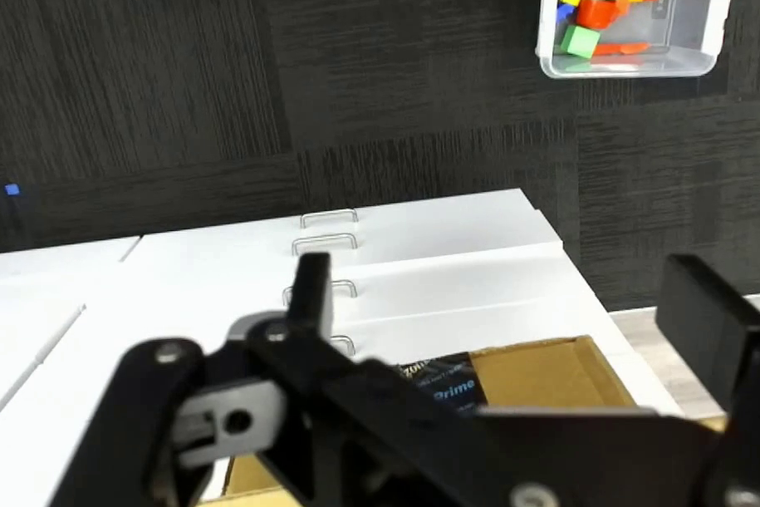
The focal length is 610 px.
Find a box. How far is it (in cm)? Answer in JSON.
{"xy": [676, 22], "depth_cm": 124.0}
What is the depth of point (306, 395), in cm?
9.6
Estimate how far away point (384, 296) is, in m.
0.908
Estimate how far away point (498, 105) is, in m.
1.301
